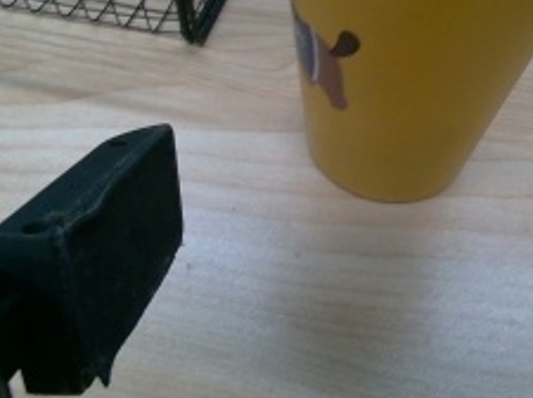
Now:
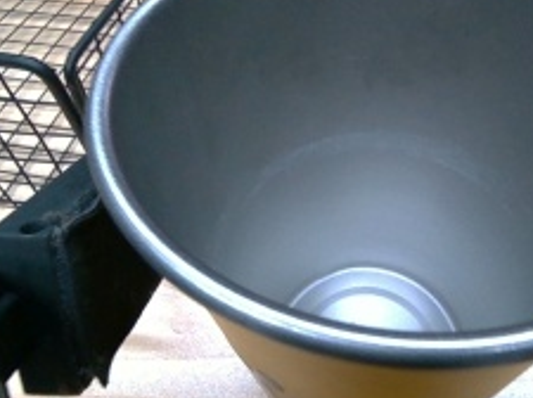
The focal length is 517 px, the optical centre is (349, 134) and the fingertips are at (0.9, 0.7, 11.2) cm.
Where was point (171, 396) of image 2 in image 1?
[231, 153]
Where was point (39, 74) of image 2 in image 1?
out of view
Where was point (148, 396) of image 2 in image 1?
[211, 152]
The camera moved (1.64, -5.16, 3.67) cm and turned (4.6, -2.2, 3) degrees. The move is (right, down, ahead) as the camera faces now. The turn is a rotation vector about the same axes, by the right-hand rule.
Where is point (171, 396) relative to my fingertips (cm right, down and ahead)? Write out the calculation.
Same point in image 1: (231, 153)
Lens distortion: small
With the camera's turn undone = (231, 153) rotated by (-4.6, 2.2, -3) degrees = (253, 200)
Parallax in y = 200 - 396 = -196 px
Pixels from centre = 200 - 134 = 66 px
Depth = (focal length * move down - pixels from centre * move ahead) / parallax = (517 * (-5.16) - 66 * 3.67) / (-196) = (-2667.72 - 242.22) / (-196) = -2909.94 / (-196) = 14.8 cm
Right of the camera = (x - centre x) * depth / focal length = (171 - 349) * 14.8 / 517 = -5.1 cm
Down from the camera = (y - centre y) * depth / focal length = (396 - 134) * 14.8 / 517 = 7.5 cm
Offset = (right, down, depth) - fingertips = (-5.1, 7.5, 14.8) - (0.9, 0.7, 11.2) = (-6.0, 6.8, 3.6) cm
Would closing now pinch that exact spot? no
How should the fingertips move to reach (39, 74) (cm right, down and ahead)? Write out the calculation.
Same point in image 1: out of view, so can't triangulate
Depth ~ 12.4 cm
Right of the camera = (x - centre x) * depth / focal length = (39 - 349) * 12.4 / 517 = -7.4 cm
Down from the camera = (y - centre y) * depth / focal length = (74 - 134) * 12.4 / 517 = -1.4 cm
Offset = (right, down, depth) - fingertips = (-7.4, -1.4, 12.4) - (0.9, 0.7, 11.2) = (-8.3, -2.1, 1.2) cm
Would closing now pinch that exact spot? no
